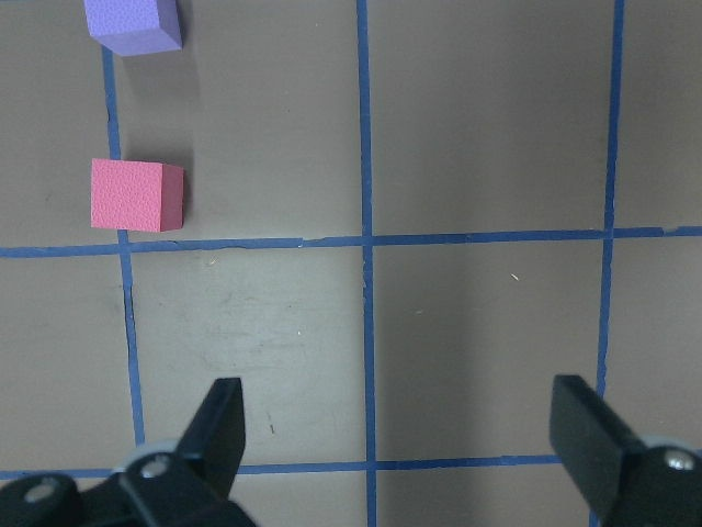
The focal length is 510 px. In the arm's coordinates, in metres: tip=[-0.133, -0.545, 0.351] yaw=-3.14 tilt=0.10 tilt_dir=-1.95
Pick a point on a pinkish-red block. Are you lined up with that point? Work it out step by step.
Pinkish-red block: pixel (135, 194)
Spot straight below the gripper: (367, 259)
Offset right in the picture ≈ -0.200 m
Offset up in the picture ≈ 0.065 m
Picture right, in the arm's axes = (cos(yaw), sin(yaw)) = (cos(-3.14), sin(-3.14)) = (-1.000, -0.002)
Picture up, in the arm's axes = (-sin(yaw), cos(yaw)) = (0.002, -1.000)
Move = offset right × picture right + offset up × picture up = -0.200 × (-1.000, -0.002) + 0.065 × (0.002, -1.000) = (0.200, -0.065) m
Target = tip + move = (-0.133, -0.545) + (0.200, -0.065) = (0.067, -0.610) m
Distance to move = √(0.200² + (-0.065)²) = 0.210 m
Lined up (within 0.02 m)? 0.210 ≥ 0.02, so no
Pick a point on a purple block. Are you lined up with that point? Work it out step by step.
Purple block: pixel (127, 26)
Spot straight below the gripper: (367, 259)
Offset right in the picture ≈ -0.196 m
Offset up in the picture ≈ 0.202 m
Picture right, in the arm's axes = (cos(yaw), sin(yaw)) = (cos(-3.14), sin(-3.14)) = (-1.000, -0.002)
Picture up, in the arm's axes = (-sin(yaw), cos(yaw)) = (0.002, -1.000)
Move = offset right × picture right + offset up × picture up = -0.196 × (-1.000, -0.002) + 0.202 × (0.002, -1.000) = (0.196, -0.202) m
Target = tip + move = (-0.133, -0.545) + (0.196, -0.202) = (0.063, -0.747) m
Distance to move = √(0.196² + (-0.202)²) = 0.281 m
Lined up (within 0.02 m)? 0.281 ≥ 0.02, so no
